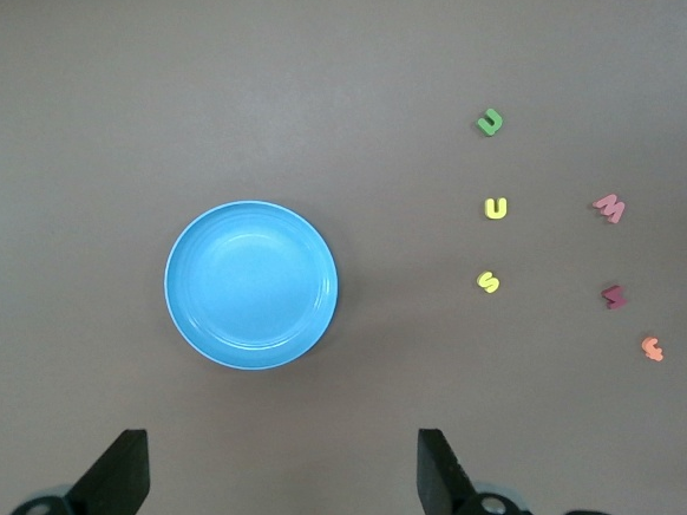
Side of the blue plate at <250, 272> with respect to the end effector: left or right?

Left.

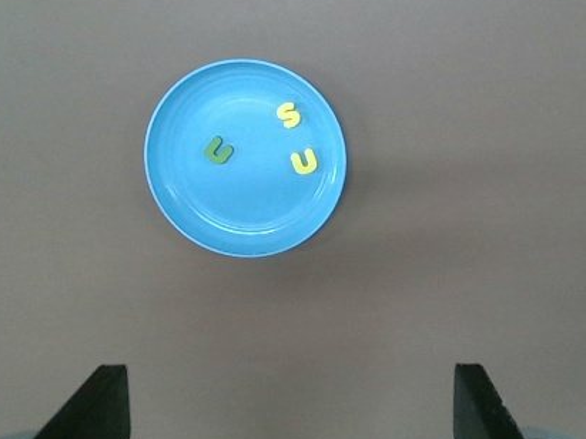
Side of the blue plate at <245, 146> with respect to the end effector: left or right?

Left.

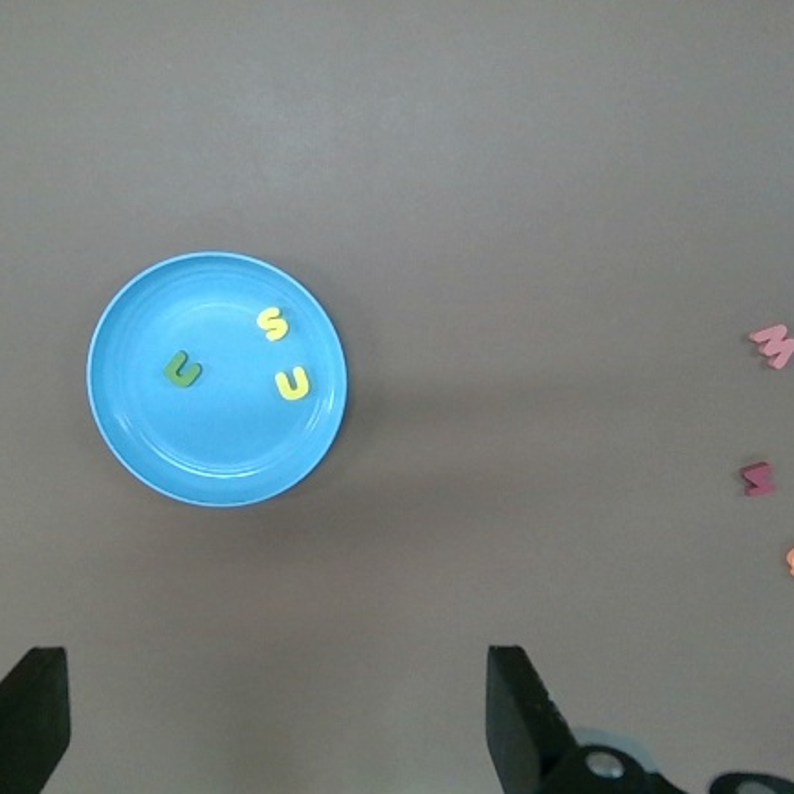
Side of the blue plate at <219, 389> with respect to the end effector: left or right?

Left.

